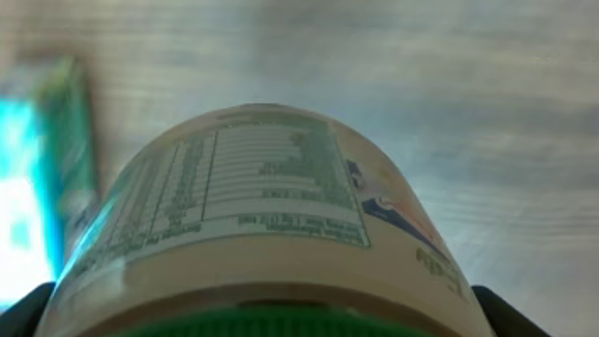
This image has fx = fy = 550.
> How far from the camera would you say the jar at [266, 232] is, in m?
That's 0.074 meters.
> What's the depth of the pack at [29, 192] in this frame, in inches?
The pack at [29, 192] sits about 7.0 inches away.
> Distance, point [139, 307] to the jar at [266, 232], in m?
My estimate is 0.018 meters.
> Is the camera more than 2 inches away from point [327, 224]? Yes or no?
yes
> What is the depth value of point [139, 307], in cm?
Around 6.5 centimeters.
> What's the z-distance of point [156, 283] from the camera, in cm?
Its depth is about 6.8 centimeters.
